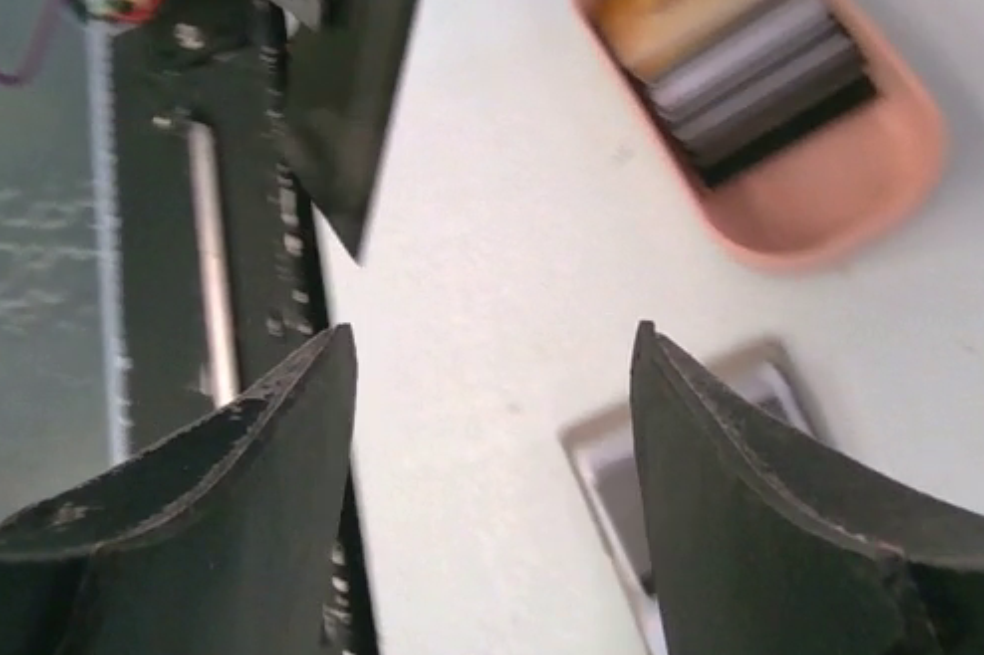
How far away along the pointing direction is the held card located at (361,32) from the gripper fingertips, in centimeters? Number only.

8.8

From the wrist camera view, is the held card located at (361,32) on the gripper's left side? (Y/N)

Y.

